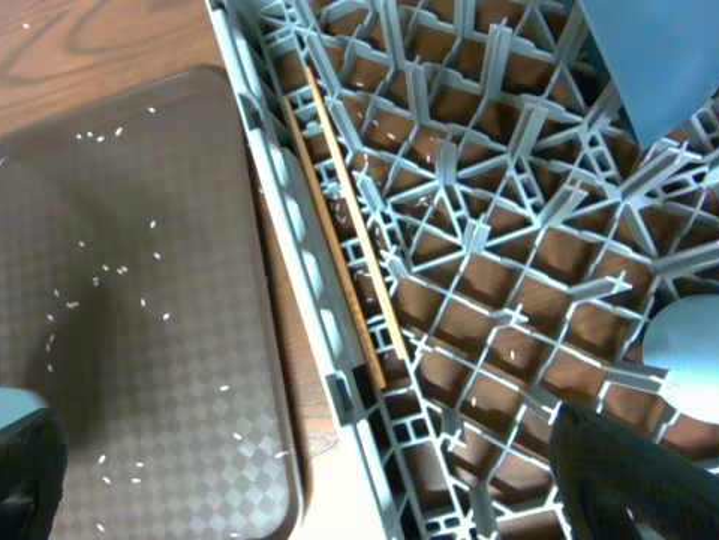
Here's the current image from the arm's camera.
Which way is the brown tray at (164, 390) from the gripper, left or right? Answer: left
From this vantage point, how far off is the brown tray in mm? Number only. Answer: 410
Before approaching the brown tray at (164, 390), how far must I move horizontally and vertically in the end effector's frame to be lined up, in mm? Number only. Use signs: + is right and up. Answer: (-120, -194)
